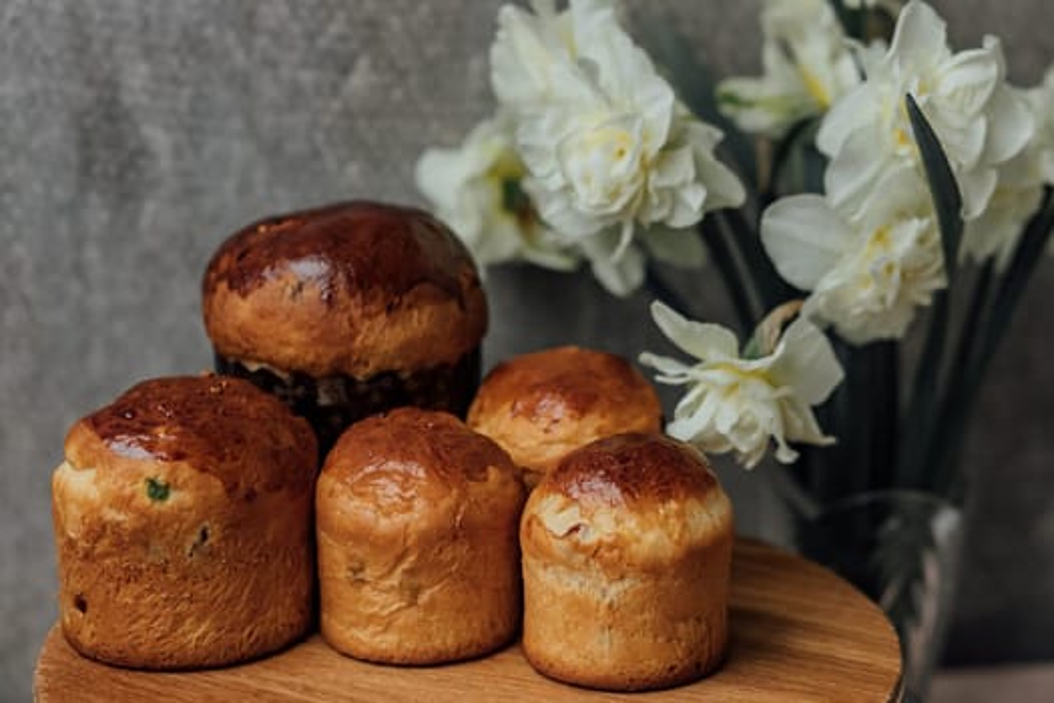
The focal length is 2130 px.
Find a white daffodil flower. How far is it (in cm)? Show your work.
Location: (745, 388)
Endpoints: (641, 362), (820, 402)
Span in pixels = √((820 - 641)² + (402 - 362)²) = 183 px
True span ≈ 7.1 cm
Distance from the camera = focal length · true span / span in pixels = 2130 · 7.1 / 183 = 82.6 cm
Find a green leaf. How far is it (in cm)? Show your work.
Location: (938, 185)
Endpoints: (910, 95), (950, 284)
Span in pixels = √((950 - 910)² + (284 - 95)²) = 193 px
True span ≈ 7.6 cm
Distance from the camera = focal length · true span / span in pixels = 2130 · 7.6 / 193 = 83.9 cm
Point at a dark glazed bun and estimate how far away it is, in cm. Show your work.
Location: (344, 292)
Endpoints: (203, 294), (482, 292)
Span in pixels = √((482 - 203)² + (294 - 292)²) = 279 px
True span ≈ 10.8 cm
Distance from the camera = focal length · true span / span in pixels = 2130 · 10.8 / 279 = 82.5 cm
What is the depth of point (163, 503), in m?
0.76
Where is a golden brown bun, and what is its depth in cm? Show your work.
Location: (185, 525)
Endpoints: (149, 667), (221, 378)
Span in pixels = √((221 - 149)² + (667 - 378)²) = 298 px
True span ≈ 10.9 cm
Distance from the camera = focal length · true span / span in pixels = 2130 · 10.9 / 298 = 77.9 cm
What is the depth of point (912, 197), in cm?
85.6
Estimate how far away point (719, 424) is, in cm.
82.1
